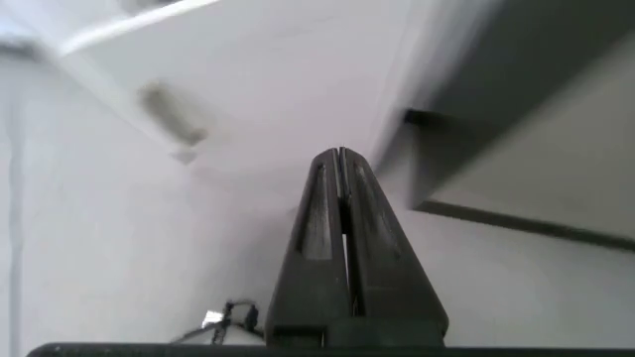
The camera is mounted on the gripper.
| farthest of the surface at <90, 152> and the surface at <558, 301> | the surface at <90, 152> |
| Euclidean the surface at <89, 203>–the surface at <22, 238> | 26.1 centimeters |
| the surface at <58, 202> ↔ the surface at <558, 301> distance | 163.3 centimeters |
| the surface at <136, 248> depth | 107.9 centimeters |
